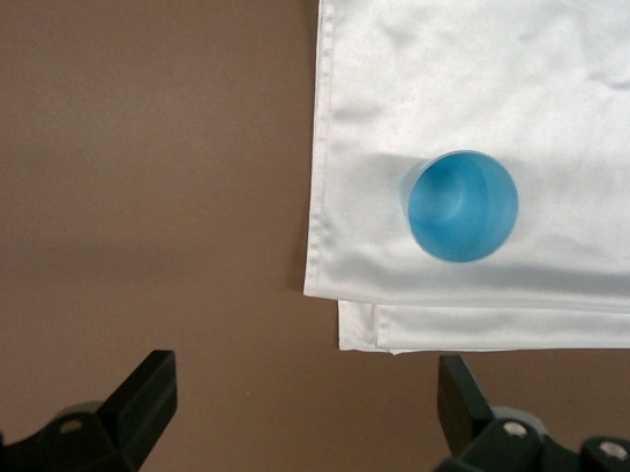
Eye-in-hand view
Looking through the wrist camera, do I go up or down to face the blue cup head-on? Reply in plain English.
Up from the camera's view.
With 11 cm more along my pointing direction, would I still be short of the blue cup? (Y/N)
Y.
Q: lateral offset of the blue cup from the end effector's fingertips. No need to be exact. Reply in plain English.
Looks like 12 cm to the right.
